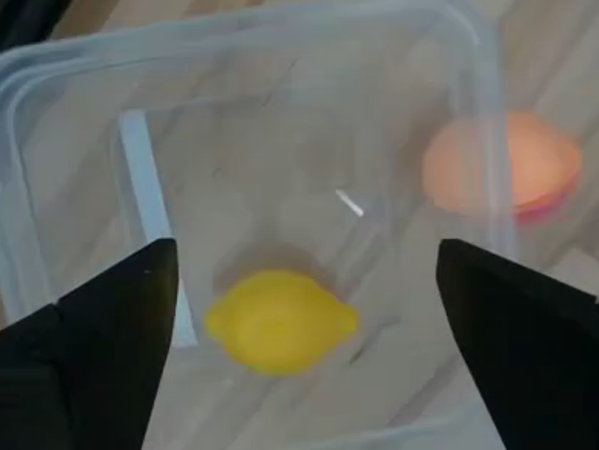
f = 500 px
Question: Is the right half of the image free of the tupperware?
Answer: yes

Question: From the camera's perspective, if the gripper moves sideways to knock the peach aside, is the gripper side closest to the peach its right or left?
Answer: right

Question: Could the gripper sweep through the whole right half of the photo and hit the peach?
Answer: yes

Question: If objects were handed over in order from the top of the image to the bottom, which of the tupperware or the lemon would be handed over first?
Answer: the tupperware

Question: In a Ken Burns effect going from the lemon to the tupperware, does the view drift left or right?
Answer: left

